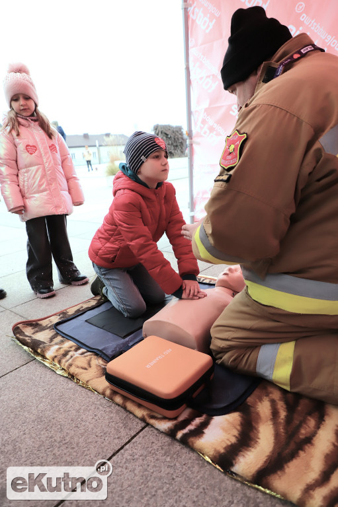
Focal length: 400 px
- What's the biggest dimension of the orange aed case?
- 0.32 meters
- Hey, how wide's the orange aed case?
- 0.22 meters
- Quick one: depth of the black beanie hat located at x=251, y=43?
- 1.11 meters
